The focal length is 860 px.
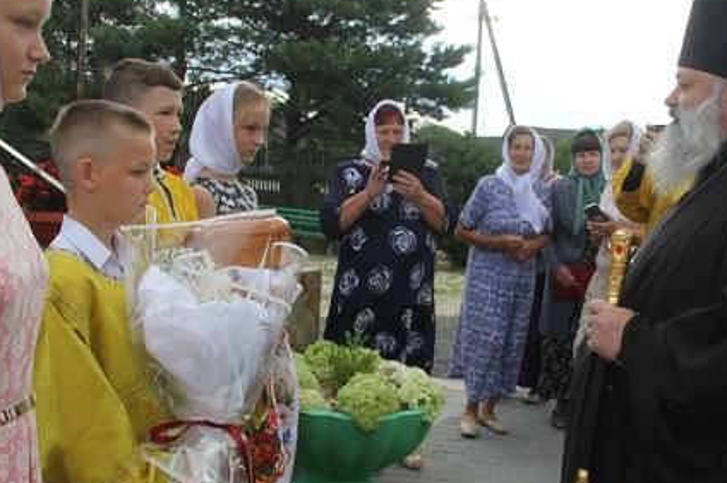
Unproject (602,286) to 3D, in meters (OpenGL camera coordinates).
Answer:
(1.47, -0.28, -5.22)

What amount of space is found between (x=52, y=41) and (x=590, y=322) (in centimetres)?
2561

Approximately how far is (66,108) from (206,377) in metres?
0.90

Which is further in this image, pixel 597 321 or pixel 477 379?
pixel 477 379

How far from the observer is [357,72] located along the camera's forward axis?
22.3 metres

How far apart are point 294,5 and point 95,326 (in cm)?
2154

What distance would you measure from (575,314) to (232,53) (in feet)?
63.1

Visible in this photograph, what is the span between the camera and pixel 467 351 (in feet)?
19.3

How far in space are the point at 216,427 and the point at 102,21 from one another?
23707 millimetres

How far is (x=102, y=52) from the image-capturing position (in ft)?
74.5

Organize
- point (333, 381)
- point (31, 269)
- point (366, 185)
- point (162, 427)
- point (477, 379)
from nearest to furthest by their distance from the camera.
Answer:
point (31, 269), point (162, 427), point (333, 381), point (366, 185), point (477, 379)

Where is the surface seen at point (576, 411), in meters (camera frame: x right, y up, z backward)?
(0.62, -0.49, -2.44)

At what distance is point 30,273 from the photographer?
157 centimetres

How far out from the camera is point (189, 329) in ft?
6.43

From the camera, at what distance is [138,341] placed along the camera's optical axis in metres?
2.08

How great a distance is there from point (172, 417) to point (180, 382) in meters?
0.17

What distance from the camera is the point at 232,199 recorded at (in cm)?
397

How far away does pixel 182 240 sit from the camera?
2.24 m

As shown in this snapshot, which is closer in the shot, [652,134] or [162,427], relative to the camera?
[162,427]

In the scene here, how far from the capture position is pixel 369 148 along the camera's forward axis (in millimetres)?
4981

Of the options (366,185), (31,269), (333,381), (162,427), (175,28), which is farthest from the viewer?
(175,28)

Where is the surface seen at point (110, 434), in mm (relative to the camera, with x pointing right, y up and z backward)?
(-592, -453, -2043)

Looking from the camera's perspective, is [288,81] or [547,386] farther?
[288,81]
